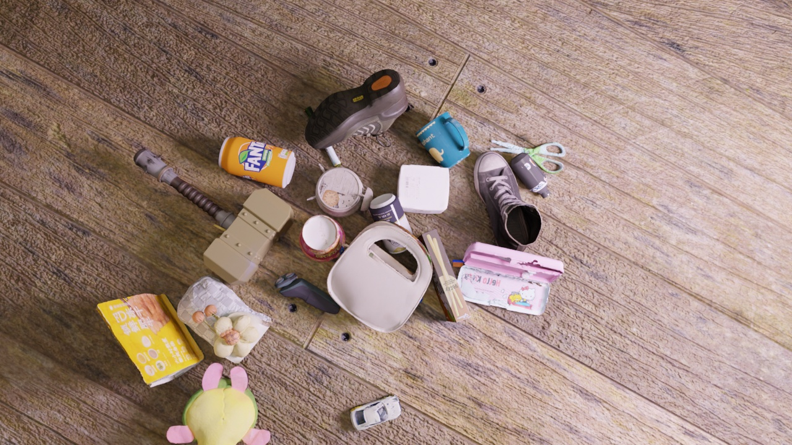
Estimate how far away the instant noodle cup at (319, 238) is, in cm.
115.1
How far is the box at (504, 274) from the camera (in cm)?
119.0
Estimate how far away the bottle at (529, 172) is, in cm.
123.6
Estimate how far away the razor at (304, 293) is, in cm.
116.6
